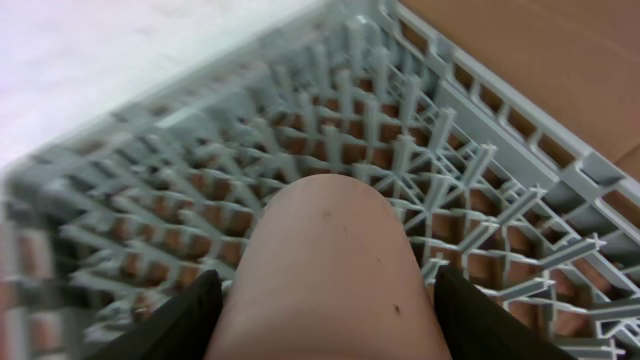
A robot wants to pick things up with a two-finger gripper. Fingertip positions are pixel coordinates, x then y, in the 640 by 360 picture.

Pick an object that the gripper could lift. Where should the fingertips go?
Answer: [[317, 145], [347, 145]]

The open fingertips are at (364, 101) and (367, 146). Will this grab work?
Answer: Yes

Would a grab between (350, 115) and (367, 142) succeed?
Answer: No

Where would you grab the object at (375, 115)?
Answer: [[355, 124], [387, 125]]

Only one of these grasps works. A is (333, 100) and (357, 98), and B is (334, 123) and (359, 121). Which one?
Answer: A

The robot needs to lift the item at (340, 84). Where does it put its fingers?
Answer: [[328, 97], [361, 89]]

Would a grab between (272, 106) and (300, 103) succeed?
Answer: No

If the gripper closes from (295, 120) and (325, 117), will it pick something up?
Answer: Yes

